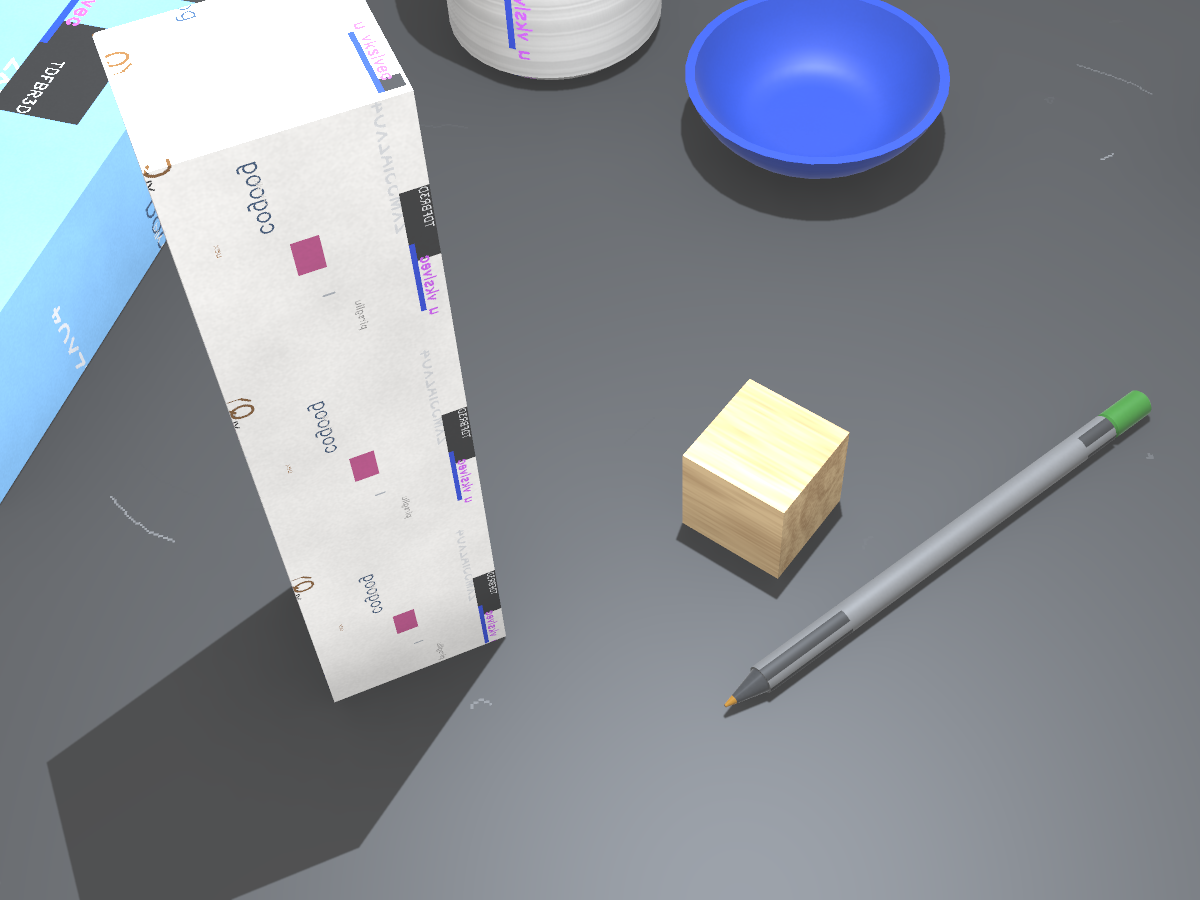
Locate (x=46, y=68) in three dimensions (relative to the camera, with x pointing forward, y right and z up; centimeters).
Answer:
(48.2, -16.4, 11.3)

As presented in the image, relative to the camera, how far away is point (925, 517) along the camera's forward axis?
0.433 m

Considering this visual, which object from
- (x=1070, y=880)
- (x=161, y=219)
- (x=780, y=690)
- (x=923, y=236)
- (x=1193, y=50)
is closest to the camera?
(x=161, y=219)

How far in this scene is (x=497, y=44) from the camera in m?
0.528

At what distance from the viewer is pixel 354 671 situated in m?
0.399

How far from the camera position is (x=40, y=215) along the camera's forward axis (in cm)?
44.6

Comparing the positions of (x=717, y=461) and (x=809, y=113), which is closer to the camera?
(x=717, y=461)

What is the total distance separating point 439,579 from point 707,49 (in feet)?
0.715

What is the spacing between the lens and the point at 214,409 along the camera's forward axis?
0.464 metres

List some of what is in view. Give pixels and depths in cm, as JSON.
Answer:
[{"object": "cube", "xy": [763, 477], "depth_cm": 40.6}, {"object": "box", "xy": [321, 312], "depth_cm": 30.1}]

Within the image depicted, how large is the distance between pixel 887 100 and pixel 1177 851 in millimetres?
254

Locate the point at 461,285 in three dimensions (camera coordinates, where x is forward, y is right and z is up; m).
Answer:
(0.489, -0.042, 0.049)

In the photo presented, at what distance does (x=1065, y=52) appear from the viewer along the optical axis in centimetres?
54.0

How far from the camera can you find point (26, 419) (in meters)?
0.450

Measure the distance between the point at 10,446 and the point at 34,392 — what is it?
17 mm

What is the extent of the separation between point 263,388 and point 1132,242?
0.291 metres

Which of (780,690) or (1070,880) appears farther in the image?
(780,690)

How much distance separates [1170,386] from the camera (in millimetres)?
456
